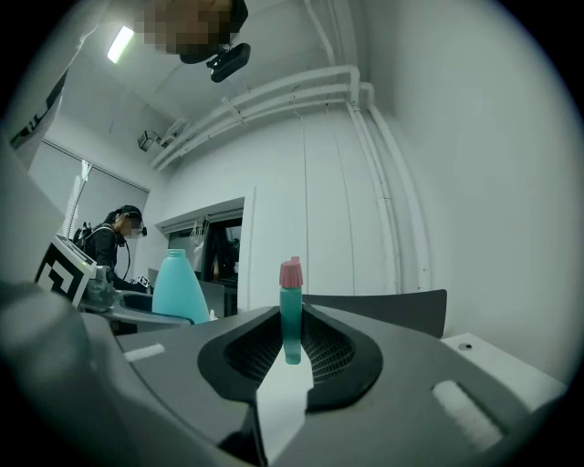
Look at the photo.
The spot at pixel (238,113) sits 120.0 centimeters from the camera.
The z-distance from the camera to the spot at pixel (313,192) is 101.8 centimeters.
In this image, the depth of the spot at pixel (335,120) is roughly 113.1 centimeters.
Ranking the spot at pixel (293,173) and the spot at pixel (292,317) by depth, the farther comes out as the spot at pixel (293,173).
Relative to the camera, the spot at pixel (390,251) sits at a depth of 67.8 centimeters.
